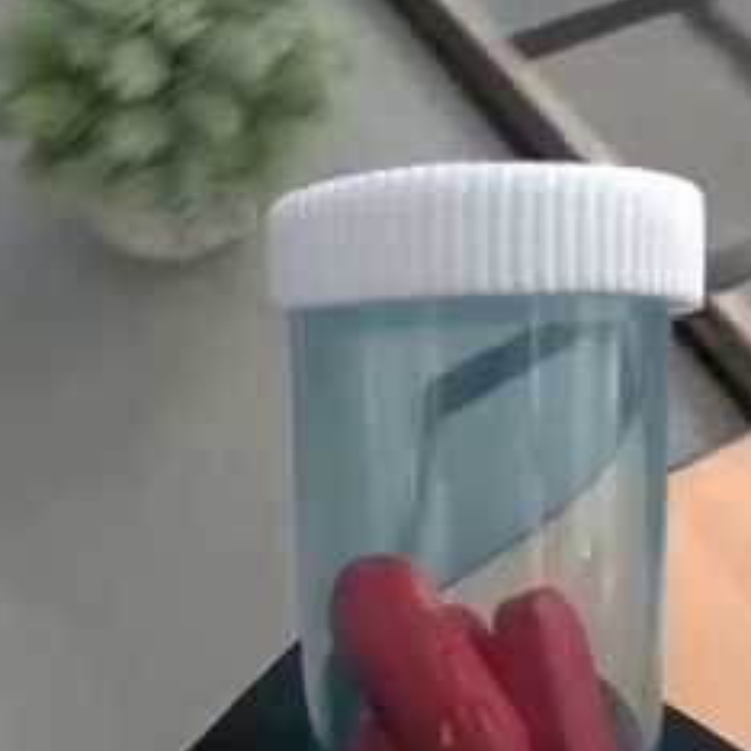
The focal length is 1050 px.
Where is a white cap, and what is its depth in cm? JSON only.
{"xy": [428, 229], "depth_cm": 5.9}
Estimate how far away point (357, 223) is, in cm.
6.0
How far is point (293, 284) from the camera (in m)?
0.064
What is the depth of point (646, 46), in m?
1.844
